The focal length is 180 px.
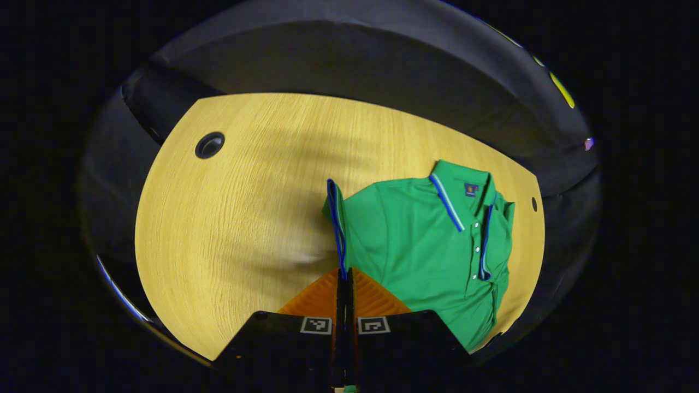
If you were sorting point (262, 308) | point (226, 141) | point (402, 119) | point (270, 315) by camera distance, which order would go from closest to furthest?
point (270, 315) < point (262, 308) < point (226, 141) < point (402, 119)

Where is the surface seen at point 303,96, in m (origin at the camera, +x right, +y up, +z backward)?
(-0.073, 0.186, -0.228)

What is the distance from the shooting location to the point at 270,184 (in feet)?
0.62

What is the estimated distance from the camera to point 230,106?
206mm

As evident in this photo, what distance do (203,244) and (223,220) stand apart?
48mm

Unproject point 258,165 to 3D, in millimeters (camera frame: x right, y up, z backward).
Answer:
(-112, 46, -191)

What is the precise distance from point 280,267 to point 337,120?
0.23 m

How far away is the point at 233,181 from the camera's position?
18.0 cm

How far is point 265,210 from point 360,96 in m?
0.23

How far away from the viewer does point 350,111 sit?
0.24 metres

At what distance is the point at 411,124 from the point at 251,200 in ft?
0.89

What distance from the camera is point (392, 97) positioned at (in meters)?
0.22

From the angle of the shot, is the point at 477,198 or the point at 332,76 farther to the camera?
the point at 477,198

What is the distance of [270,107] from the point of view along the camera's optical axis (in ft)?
0.72

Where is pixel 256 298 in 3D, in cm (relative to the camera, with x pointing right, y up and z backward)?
(-11.0, -13.6, -15.4)

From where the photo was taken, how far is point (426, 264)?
0.20 metres

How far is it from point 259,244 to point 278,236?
1.02 inches

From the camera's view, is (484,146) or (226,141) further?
(484,146)

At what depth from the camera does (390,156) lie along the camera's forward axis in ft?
0.76

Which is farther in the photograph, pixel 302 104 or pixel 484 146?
pixel 484 146

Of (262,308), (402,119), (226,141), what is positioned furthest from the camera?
(402,119)

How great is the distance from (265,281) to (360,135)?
0.25m

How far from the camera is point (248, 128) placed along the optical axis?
20.6 centimetres
